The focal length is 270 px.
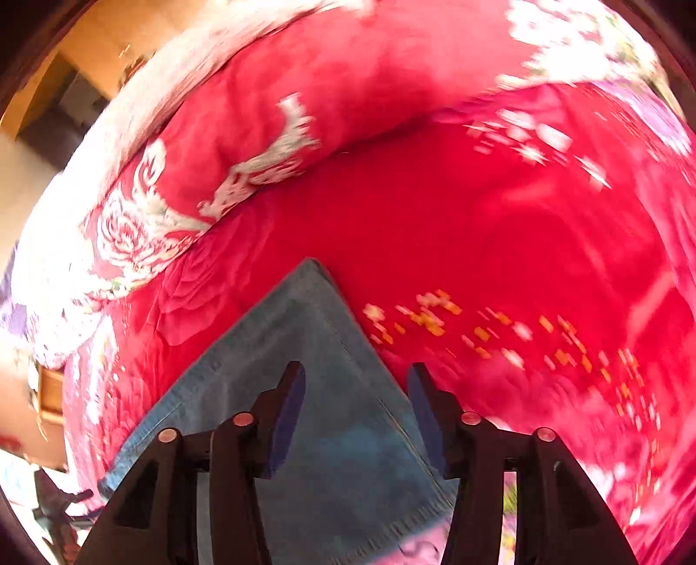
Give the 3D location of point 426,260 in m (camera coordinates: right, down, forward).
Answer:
(0.048, -0.026, 0.172)

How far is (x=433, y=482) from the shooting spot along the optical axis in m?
0.117

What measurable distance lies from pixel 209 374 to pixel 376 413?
145 millimetres

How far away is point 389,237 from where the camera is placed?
188 millimetres

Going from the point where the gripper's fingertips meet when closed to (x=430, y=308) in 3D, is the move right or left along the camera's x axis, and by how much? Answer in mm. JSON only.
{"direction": "right", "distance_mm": 46}

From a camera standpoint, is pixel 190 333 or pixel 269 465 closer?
pixel 269 465

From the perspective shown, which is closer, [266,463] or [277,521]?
[266,463]

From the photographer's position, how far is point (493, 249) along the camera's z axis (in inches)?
6.18

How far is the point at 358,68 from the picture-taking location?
0.147 m

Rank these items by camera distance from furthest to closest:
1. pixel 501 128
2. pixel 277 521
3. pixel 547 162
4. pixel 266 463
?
pixel 501 128 > pixel 547 162 > pixel 277 521 > pixel 266 463

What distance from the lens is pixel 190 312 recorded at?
24.0 cm

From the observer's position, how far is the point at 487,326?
14.2cm

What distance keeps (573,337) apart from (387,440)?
0.126m

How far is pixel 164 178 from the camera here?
0.185 metres

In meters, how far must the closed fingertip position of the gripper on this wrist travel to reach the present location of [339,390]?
0.036

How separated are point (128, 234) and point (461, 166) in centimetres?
36.0

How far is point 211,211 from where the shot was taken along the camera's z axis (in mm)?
239

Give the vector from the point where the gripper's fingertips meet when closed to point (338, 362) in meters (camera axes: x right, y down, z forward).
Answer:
(-0.010, 0.003, 0.036)

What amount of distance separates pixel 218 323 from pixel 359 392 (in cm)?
14.6

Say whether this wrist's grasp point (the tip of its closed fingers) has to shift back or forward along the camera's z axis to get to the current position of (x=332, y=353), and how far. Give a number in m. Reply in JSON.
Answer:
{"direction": "forward", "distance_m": 0.040}

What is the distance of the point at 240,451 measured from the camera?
63mm

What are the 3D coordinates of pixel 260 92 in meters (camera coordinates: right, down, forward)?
(-0.071, -0.159, 0.151)

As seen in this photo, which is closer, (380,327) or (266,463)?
(266,463)

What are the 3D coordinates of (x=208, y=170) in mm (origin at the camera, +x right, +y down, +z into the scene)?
(-129, -115, 193)

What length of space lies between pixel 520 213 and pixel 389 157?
0.127 m

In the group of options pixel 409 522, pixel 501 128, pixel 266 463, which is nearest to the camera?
pixel 266 463

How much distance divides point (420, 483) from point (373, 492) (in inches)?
1.10
